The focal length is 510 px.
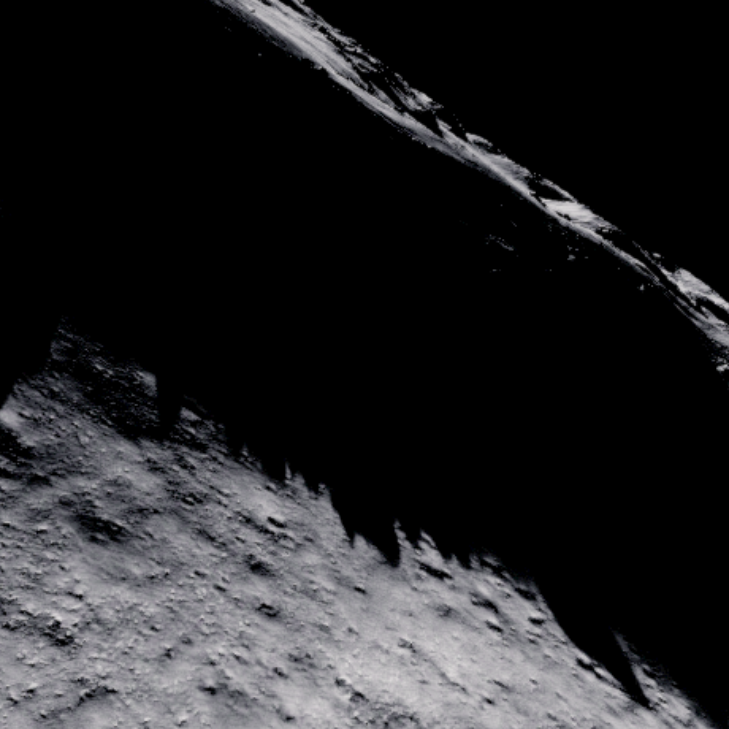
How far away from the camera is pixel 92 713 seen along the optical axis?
6.97 metres

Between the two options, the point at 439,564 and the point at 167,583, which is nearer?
the point at 167,583

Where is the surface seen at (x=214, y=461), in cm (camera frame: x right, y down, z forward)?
(-377, 253, 1226)

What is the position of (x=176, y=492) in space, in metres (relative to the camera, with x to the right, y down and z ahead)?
(-4.24, 2.94, 10.92)

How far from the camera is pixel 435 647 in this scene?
12063 millimetres

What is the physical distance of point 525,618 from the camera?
1511cm

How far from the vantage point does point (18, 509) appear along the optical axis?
8.60 meters

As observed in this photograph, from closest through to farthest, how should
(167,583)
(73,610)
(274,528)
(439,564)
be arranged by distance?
1. (73,610)
2. (167,583)
3. (274,528)
4. (439,564)

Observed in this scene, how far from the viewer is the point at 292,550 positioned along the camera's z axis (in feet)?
38.3

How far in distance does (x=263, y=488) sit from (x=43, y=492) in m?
5.01

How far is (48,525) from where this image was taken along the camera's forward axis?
8706 mm

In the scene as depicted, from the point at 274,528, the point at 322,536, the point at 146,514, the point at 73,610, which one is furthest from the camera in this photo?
the point at 322,536

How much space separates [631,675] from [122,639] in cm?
1619

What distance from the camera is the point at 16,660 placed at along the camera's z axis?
6.91 metres

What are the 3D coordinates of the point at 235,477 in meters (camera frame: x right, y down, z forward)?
(-3.27, 2.93, 12.29)

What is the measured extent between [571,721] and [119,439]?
13437 millimetres

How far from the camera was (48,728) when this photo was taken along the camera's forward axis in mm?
6535

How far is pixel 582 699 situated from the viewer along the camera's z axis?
45.2 feet

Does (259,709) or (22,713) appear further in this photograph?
(259,709)

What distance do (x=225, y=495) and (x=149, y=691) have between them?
4.60 metres

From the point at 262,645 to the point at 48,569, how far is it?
4.18 meters

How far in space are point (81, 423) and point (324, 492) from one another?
6.43m

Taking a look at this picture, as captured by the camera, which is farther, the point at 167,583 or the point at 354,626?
the point at 354,626
